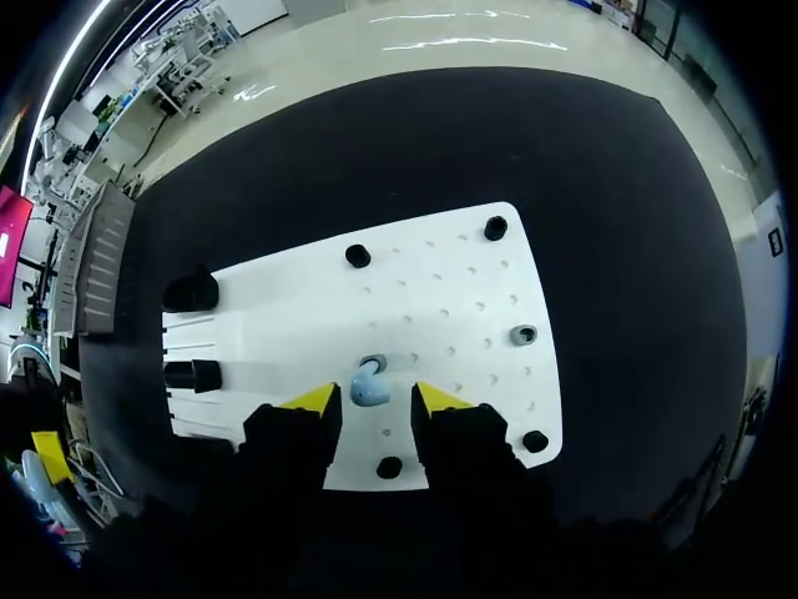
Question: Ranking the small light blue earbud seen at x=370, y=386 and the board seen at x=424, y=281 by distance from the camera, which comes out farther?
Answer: The farther one is the board.

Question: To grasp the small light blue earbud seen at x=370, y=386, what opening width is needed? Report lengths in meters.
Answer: 0.016 m wide.

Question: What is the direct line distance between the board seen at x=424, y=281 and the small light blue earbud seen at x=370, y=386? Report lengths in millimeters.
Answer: Best guess: 66 mm.

